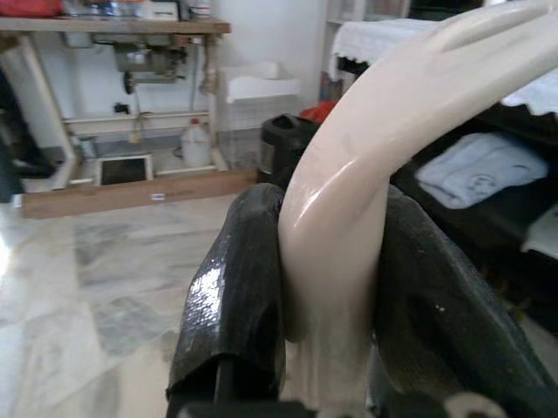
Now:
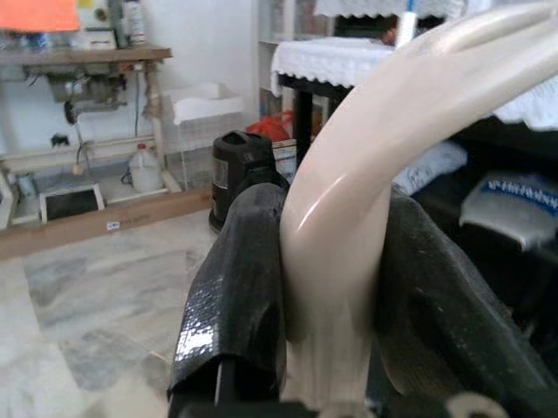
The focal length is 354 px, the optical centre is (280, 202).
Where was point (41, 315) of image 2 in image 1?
[81, 274]
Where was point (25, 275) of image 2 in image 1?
[74, 234]
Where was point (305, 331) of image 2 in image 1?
on the gripper
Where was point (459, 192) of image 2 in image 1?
[528, 211]
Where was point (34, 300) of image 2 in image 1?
[77, 258]
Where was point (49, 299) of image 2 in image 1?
[90, 260]
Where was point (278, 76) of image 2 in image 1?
[337, 59]
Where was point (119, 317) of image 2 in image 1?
[148, 288]
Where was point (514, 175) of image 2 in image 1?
out of view
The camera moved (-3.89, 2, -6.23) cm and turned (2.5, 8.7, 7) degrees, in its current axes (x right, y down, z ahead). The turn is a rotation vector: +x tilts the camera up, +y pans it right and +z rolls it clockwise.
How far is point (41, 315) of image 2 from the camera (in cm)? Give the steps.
In image 1: (81, 274)
Lens distortion: small
Without the rotation = (81, 274) rotated by (-2.5, -8.7, -7) degrees = (13, 329)
Shift in x = 13 - 41 = -28 px
Pixels from centre = 13 - 280 = -267 px
Depth = (focal length * move right - pixels from centre * move ahead) / shift = (354 * (-3.89) - (-267) * (-6.23)) / (-28) = (-1377.06 - 1663.41) / (-28) = -3040.47 / (-28) = 108.6 cm
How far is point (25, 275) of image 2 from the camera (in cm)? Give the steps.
In image 1: (74, 234)
Lens distortion: small
Without the rotation = (74, 234) rotated by (-2.5, -8.7, -7) degrees = (0, 285)
Shift in x = 0 - 25 = -25 px
Pixels from centre = 0 - 280 = -280 px
Depth = (focal length * move right - pixels from centre * move ahead) / shift = (354 * (-3.89) - (-280) * (-6.23)) / (-25) = (-1377.06 - 1744.4) / (-25) = -3121.46 / (-25) = 124.9 cm
